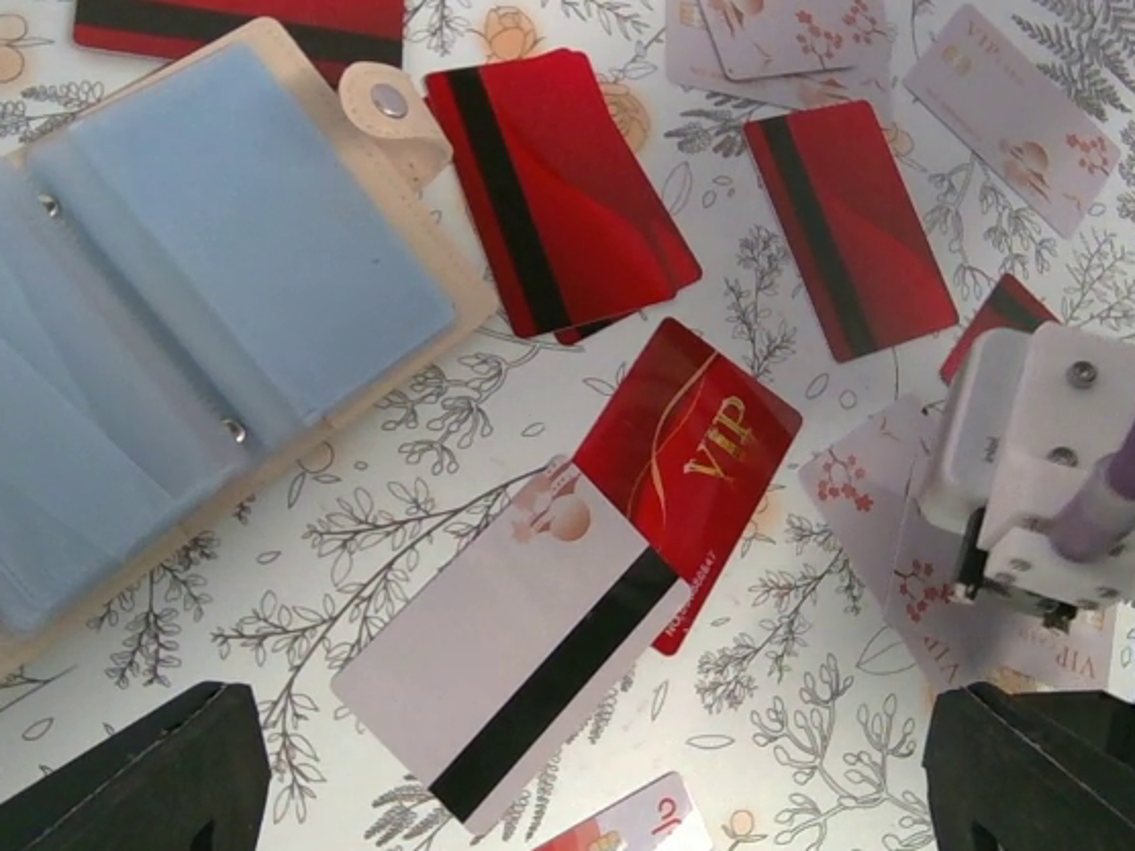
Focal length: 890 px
Question: which direction does the red black-striped card at 823,156 need to be dragged to reach the red chip card at 1009,309, right or left?
Answer: right

Question: When the red black-striped card at 823,156 is moved to the red chip card at 1009,309, is the motion up or down in the image?
Answer: down

